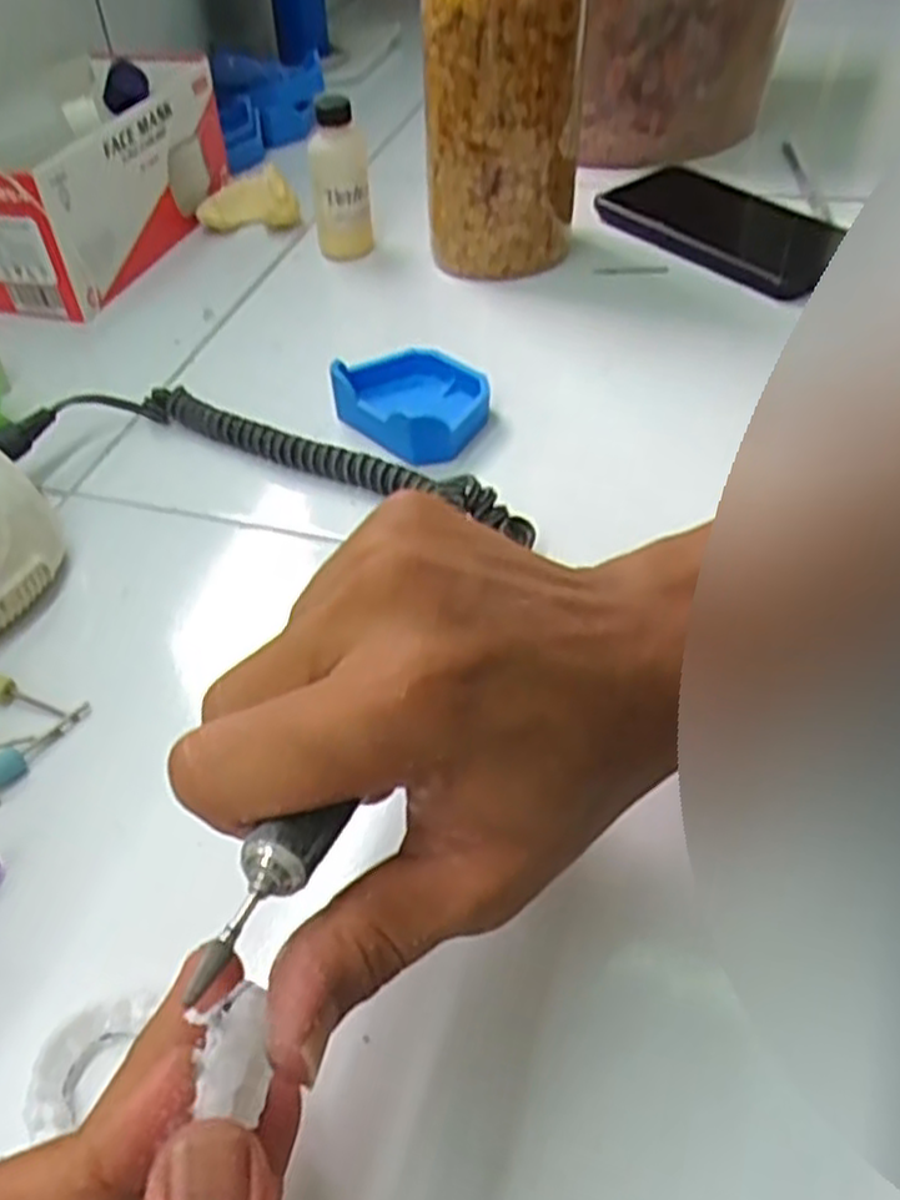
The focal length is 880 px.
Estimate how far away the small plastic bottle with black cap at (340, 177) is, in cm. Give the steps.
Edges: (331, 92), (346, 262)
True span ≈ 10.7 cm
Span in pixels = sqrt((346 - 331)^2 + (262 - 92)^2) = 171 px
Depth = focal length * true span / span in pixels = 880 * 10.7 / 171 = 55.1 cm
